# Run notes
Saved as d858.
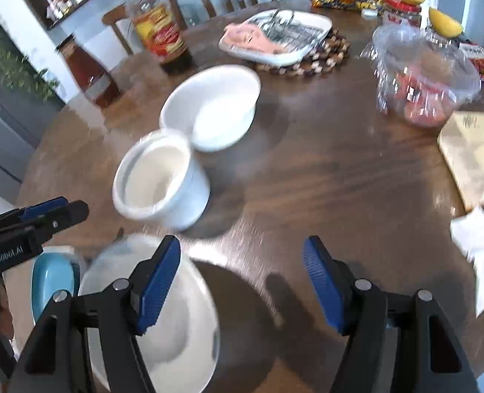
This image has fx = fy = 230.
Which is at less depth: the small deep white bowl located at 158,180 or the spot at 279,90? small deep white bowl located at 158,180
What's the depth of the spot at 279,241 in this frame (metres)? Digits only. 0.192
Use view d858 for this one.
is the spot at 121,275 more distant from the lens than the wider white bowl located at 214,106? No
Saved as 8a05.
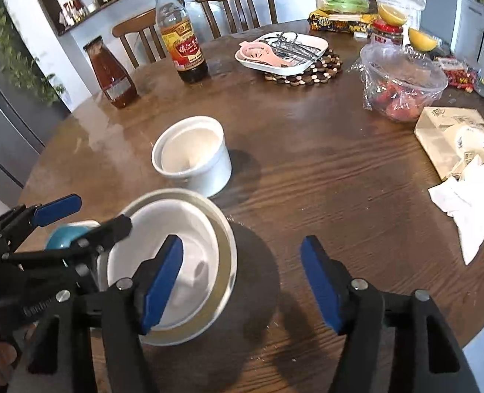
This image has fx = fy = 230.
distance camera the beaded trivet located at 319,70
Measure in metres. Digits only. 0.330
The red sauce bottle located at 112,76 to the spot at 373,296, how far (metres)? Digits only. 0.548
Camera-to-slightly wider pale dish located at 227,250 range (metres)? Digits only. 0.166
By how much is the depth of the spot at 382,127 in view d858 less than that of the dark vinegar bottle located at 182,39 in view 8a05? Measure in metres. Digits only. 0.128
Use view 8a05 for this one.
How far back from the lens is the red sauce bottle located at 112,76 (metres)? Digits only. 0.386
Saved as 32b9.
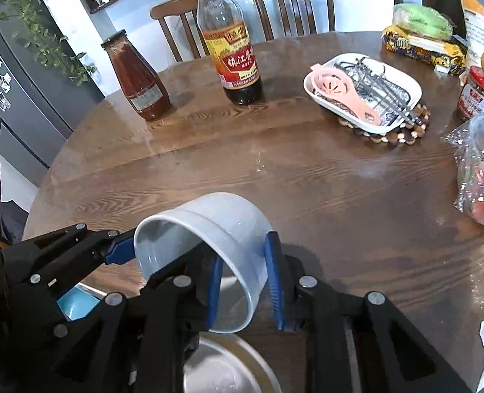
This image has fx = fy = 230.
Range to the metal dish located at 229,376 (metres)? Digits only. 0.164
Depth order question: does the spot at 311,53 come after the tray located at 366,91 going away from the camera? Yes
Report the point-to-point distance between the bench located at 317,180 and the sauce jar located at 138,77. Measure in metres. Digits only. 0.334
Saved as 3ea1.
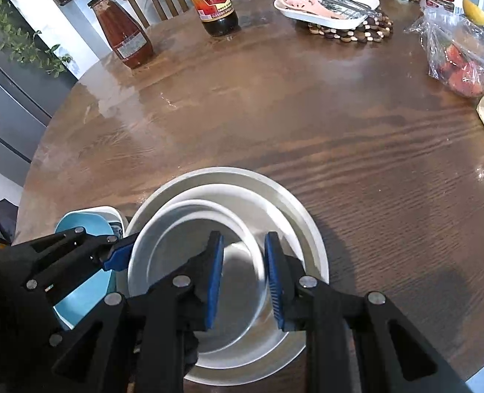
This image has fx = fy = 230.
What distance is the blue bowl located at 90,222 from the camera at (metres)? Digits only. 0.212
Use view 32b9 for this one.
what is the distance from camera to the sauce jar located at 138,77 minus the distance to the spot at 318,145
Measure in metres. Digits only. 0.051
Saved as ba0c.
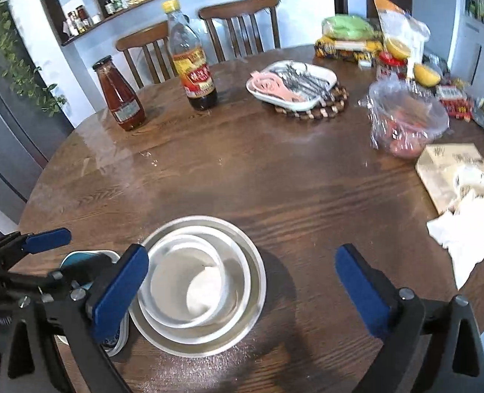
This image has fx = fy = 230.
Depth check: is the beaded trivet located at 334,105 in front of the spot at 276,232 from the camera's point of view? No
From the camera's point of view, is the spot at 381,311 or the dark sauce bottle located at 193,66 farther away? dark sauce bottle located at 193,66
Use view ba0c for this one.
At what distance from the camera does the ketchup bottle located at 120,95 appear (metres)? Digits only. 0.407
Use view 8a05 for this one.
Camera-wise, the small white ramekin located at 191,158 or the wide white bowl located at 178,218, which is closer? wide white bowl
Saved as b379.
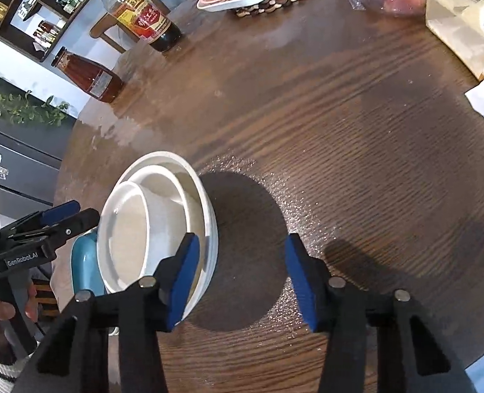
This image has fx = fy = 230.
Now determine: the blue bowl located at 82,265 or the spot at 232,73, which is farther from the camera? blue bowl located at 82,265
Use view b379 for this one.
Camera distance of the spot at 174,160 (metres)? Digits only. 0.158
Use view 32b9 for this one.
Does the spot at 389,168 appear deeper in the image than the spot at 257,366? Yes
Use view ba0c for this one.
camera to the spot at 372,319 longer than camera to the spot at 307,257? No
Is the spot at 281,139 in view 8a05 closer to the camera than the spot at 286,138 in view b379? No
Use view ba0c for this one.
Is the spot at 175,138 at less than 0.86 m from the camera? Yes
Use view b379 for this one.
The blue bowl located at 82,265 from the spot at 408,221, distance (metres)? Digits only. 0.406
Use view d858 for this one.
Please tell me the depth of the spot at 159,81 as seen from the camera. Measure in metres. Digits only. 0.372
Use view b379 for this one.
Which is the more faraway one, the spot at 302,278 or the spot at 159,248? spot at 159,248
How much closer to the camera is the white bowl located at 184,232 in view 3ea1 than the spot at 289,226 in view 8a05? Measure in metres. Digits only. 0.085
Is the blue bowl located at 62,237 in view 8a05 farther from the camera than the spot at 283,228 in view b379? Yes
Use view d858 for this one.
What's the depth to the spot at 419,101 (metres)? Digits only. 0.150
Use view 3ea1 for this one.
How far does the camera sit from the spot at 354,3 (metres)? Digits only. 0.211
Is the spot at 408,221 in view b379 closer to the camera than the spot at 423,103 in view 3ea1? Yes
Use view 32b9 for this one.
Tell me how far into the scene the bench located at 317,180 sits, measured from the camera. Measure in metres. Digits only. 0.249
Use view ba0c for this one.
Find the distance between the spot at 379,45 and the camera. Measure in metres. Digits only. 0.428
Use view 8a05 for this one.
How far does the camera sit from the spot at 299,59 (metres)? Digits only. 0.333
